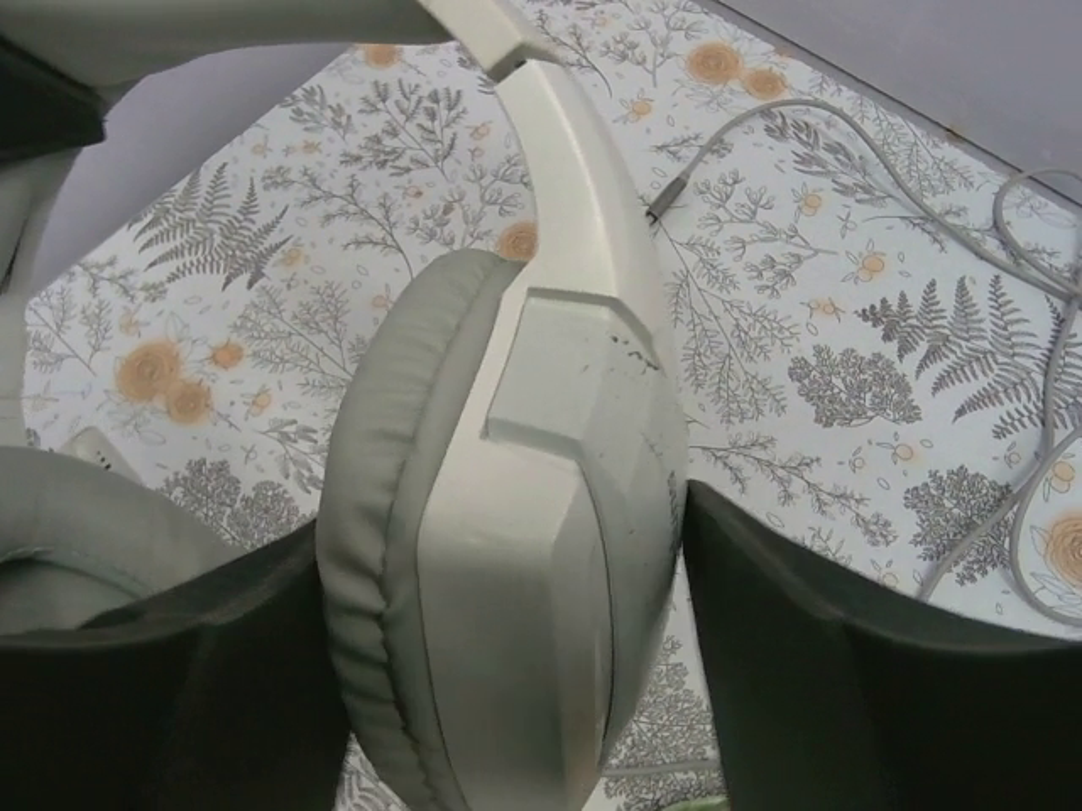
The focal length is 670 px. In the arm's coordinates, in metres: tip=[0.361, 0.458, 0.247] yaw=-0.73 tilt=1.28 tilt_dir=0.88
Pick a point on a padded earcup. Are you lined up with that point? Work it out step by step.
Padded earcup: pixel (408, 396)
Where the gripper would land if lowered straight down: (535, 498)
Error right in the picture ≈ -0.011 m
Error up in the picture ≈ 0.000 m
Picture right, in the arm's axes = (cos(yaw), sin(yaw)) = (cos(-0.73), sin(-0.73)) = (0.745, -0.667)
Picture up, in the arm's axes = (-sin(yaw), cos(yaw)) = (0.667, 0.745)
Move = error right × picture right + error up × picture up = -0.011 × (0.745, -0.667) + 0.000 × (0.667, 0.745) = (-0.008, 0.007) m
New position = tip + move = (0.361, 0.458) + (-0.008, 0.007) = (0.353, 0.465) m
Distance to move = √((-0.008)² + 0.007²) = 0.011 m
Lined up (within 0.02 m)? 0.011 < 0.02, so yes
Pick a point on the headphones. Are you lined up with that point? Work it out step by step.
Headphones: pixel (501, 516)
Where the gripper would land if lowered straight down: (535, 498)
Error right in the picture ≈ 0.003 m
Error up in the picture ≈ -0.018 m
Picture right, in the arm's axes = (cos(yaw), sin(yaw)) = (cos(-0.73), sin(-0.73)) = (0.745, -0.667)
Picture up, in the arm's axes = (-sin(yaw), cos(yaw)) = (0.667, 0.745)
Move = error right × picture right + error up × picture up = 0.003 × (0.745, -0.667) + (-0.018) × (0.667, 0.745) = (-0.010, -0.015) m
New position = tip + move = (0.361, 0.458) + (-0.010, -0.015) = (0.351, 0.443) m
Distance to move = √((-0.010)² + (-0.015)²) = 0.018 m
Lined up (within 0.02 m)? 0.018 < 0.02, so yes
